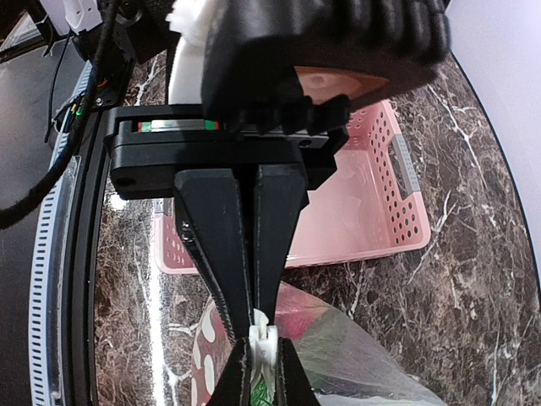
What distance separates the point at (125,103) from the camera? Roughly is fine.
Answer:
Approx. 45 centimeters
Distance from the point at (162,248) to the point at (276,217)? Roughly is fine.
Answer:
Approx. 21 centimeters
Distance of the point at (162,248) from the lens? Roughly is fine.
Answer:
Approx. 28 centimeters
Looking at this photo, what's the depth of the point at (475,93)? Roughly is fine.
Answer:
Approx. 48 centimeters
Checking: how far is the point at (276,217) from my camera right now? Roughly is fine.
Answer:
Approx. 10 centimeters
